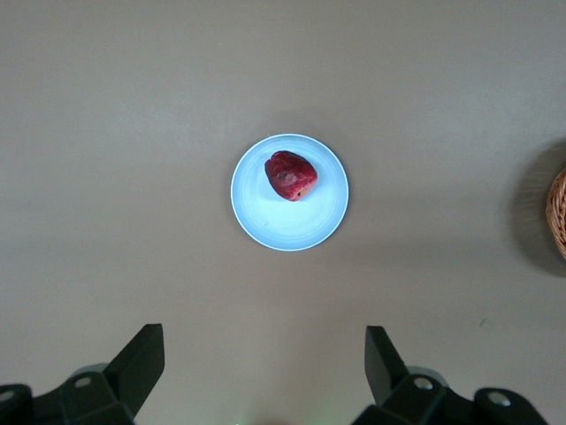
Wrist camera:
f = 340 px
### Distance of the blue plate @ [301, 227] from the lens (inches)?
The blue plate @ [301, 227] sits about 23.9 in away.

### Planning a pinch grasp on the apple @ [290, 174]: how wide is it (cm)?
I'd estimate 8.2 cm.

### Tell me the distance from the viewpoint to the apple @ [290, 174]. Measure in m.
The depth is 0.529 m.

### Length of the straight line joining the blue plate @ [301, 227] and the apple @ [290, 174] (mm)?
approx 115 mm

